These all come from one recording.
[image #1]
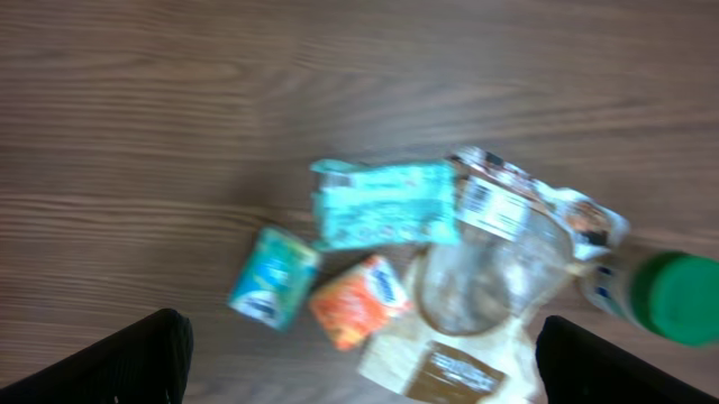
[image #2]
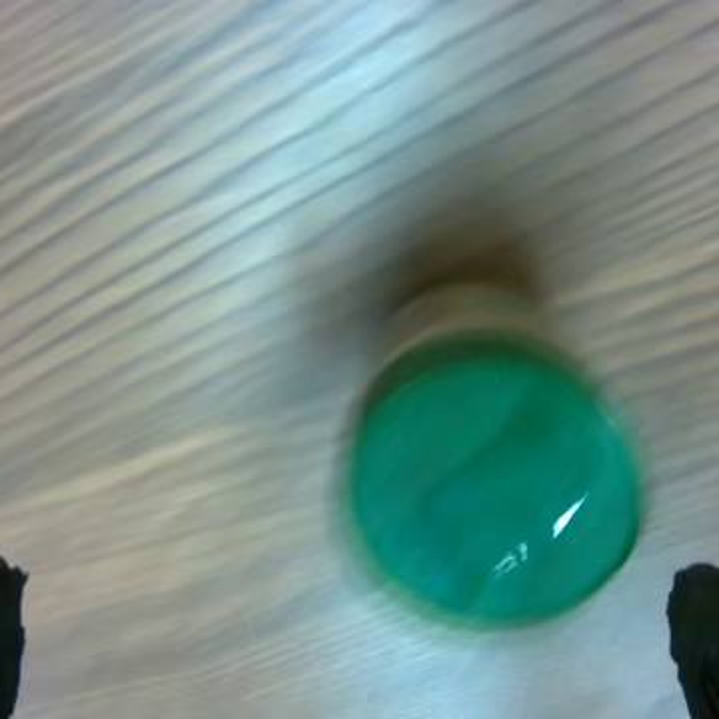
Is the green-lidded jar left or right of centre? right
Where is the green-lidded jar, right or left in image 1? right
